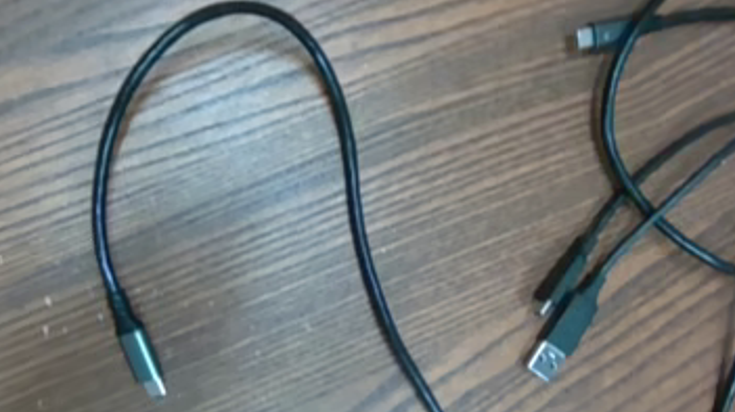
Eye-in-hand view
**Camera-to-point at column 262, row 84 range? Measure in millimetres. Number only.**
263

**As seen in the photo, which lies farther from the camera: the point at column 583, row 63 or the point at column 139, row 195?**
point at column 583, row 63

**If I'm looking through this camera, how far away is the point at column 660, row 229? Measure in millimetres. Number only.**
300

**The point at column 262, row 84 and the point at column 275, row 143: distance? Measure in millimetres. Number only.**
23

**Straight-line distance, the point at column 139, row 195 to the point at column 491, row 387? Measure in millimetres. Number only.**
162

**In three-dimensional space, how far apart are the point at column 576, row 237 and the point at column 660, row 229? Measure in millimetres. Number only.**
36

**Say whether the point at column 491, row 387 is located less than 200 millimetres from the camera that shot this. Return a boolean.**
false

**From this vantage point, how far off is the point at column 275, row 143? Measure in millimetres. Number only.**
264

